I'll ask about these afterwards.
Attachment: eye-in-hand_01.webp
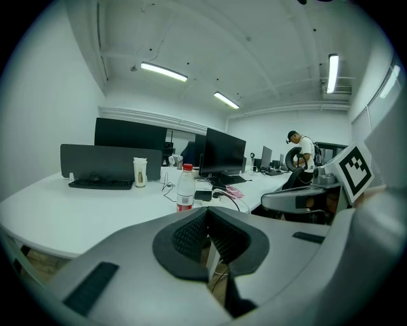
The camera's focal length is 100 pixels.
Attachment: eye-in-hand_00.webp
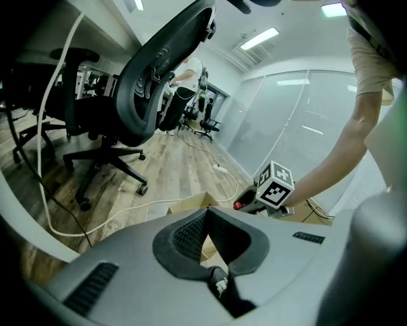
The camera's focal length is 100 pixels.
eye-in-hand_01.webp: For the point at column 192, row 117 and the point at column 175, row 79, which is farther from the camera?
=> The point at column 192, row 117.
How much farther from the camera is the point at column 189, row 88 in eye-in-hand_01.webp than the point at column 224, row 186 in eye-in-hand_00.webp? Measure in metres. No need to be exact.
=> 1.7 metres.
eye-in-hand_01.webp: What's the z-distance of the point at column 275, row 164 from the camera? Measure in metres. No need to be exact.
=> 2.4 metres.
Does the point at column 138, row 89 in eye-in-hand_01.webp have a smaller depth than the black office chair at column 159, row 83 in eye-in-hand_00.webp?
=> Nope.
